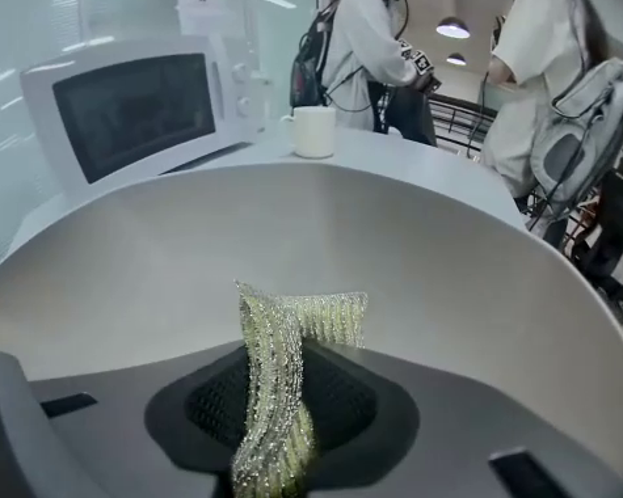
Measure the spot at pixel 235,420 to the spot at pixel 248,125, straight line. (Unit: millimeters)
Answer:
approx. 512 millimeters
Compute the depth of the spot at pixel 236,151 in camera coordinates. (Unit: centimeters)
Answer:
approx. 40.5 centimeters
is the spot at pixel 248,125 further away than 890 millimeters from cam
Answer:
no
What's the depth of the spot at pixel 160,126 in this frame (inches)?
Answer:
approx. 9.8 inches
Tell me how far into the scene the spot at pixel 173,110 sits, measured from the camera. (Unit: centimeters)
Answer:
approx. 25.6 centimeters
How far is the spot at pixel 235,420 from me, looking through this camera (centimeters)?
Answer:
approx. 7.1 centimeters
